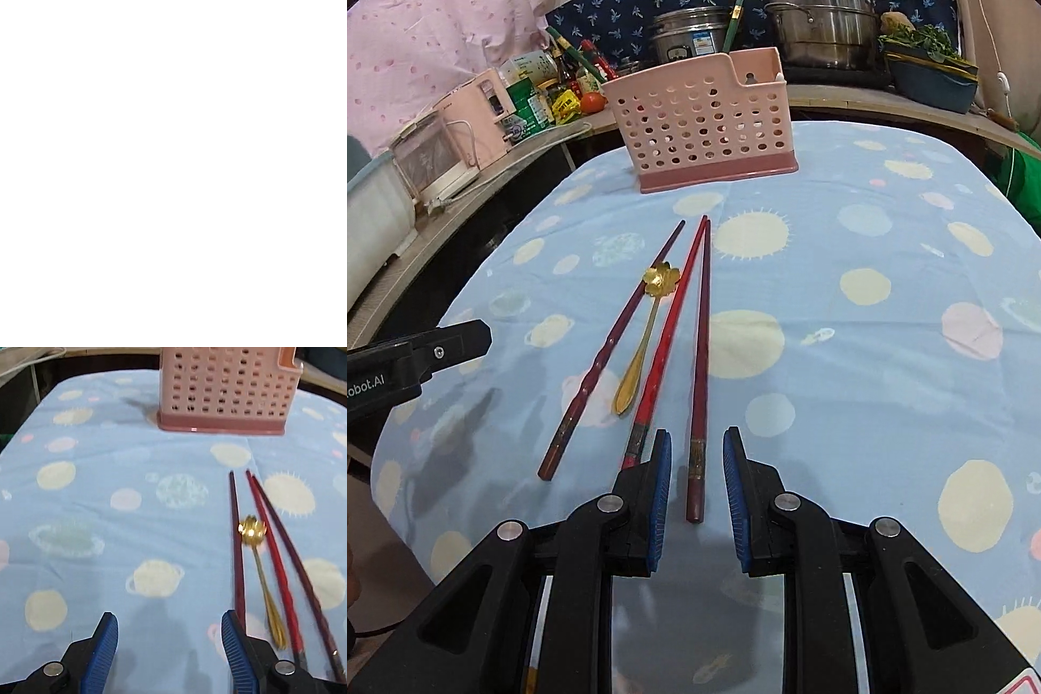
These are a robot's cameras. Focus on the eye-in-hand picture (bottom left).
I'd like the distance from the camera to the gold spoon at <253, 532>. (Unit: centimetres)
The camera is 23 centimetres from the gold spoon at <253, 532>.
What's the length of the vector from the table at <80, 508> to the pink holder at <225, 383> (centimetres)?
It comes to 22 centimetres.
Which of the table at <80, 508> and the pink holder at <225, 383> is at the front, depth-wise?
Pretty sure it's the table.
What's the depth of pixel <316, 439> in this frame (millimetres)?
Close to 371 millimetres.
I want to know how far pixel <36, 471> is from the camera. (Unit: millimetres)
The camera is 278 millimetres from pixel <36, 471>.
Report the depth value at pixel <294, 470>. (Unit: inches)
Approximately 12 inches.
